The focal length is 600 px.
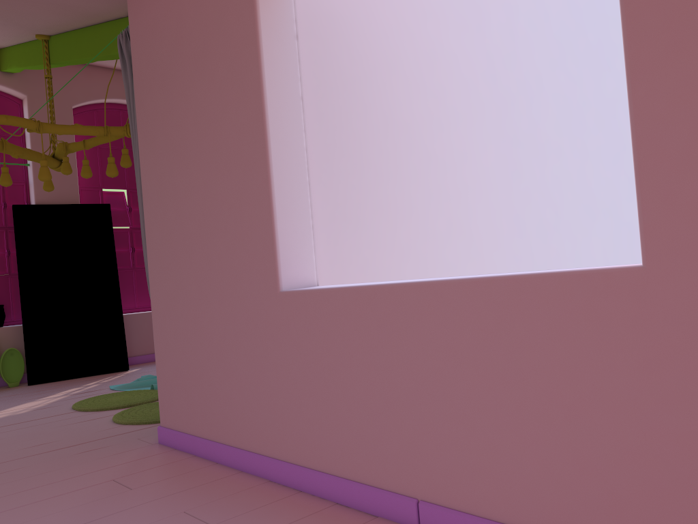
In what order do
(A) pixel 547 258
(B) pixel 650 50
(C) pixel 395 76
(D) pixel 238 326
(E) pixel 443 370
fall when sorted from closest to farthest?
(B) pixel 650 50
(E) pixel 443 370
(D) pixel 238 326
(C) pixel 395 76
(A) pixel 547 258

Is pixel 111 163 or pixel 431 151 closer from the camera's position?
pixel 431 151

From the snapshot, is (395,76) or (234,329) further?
(395,76)

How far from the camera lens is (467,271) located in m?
3.98

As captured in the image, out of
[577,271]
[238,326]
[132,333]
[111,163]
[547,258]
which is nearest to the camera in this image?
[577,271]

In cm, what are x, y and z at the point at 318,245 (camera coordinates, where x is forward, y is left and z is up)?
(314, 16, 12)

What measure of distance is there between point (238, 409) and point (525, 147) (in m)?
2.90

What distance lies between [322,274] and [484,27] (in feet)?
7.78

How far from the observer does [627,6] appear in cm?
163

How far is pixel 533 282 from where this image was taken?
1876mm

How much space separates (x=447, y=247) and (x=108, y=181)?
624cm

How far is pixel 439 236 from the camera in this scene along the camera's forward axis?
12.5ft

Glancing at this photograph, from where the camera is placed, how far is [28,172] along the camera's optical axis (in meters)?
7.76

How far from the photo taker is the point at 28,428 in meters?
4.68

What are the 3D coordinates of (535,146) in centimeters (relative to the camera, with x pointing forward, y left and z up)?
(468, -144, 95)

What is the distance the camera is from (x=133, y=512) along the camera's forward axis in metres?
2.69

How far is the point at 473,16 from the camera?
13.9 feet

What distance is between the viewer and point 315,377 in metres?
2.69

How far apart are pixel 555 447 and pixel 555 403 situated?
135 millimetres

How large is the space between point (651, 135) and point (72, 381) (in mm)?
7075

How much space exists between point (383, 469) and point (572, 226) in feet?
10.9

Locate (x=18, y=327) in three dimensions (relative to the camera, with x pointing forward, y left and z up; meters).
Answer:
(7.43, 4.06, -0.72)
